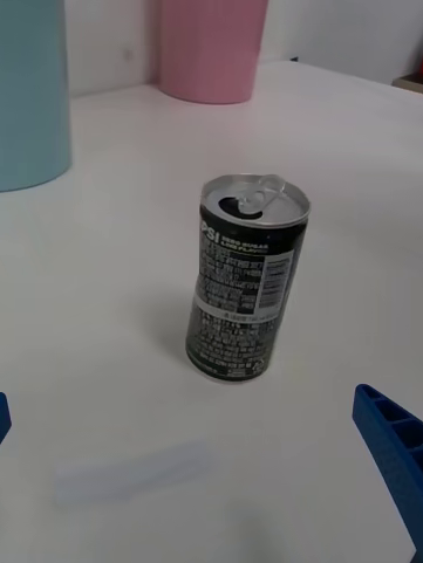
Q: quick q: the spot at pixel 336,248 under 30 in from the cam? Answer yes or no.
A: yes
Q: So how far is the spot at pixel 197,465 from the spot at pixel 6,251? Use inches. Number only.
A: 8.8
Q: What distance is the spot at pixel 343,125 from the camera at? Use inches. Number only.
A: 25.7
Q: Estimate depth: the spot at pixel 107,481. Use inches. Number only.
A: 8.0
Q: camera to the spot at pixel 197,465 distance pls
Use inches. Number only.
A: 8.4
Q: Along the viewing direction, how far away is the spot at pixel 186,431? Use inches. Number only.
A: 9.0
